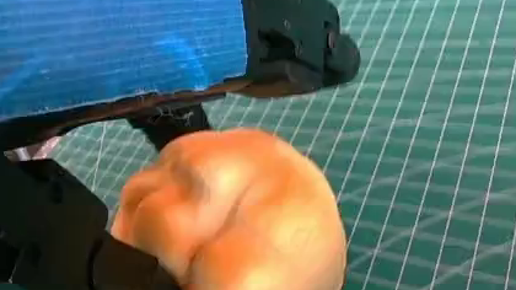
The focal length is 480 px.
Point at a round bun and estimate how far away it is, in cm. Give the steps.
Pixel: (236, 211)
Endpoints: (166, 267), (336, 211)
Apparent size = √((336 - 166)² + (267 - 211)²) = 179 px
Physical size ≈ 4.9 cm
Distance = focal length × physical size / apparent size = 480 × 4.9 / 179 = 13.1 cm
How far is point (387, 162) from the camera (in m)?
0.18
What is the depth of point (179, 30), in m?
0.07
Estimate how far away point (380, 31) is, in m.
0.23
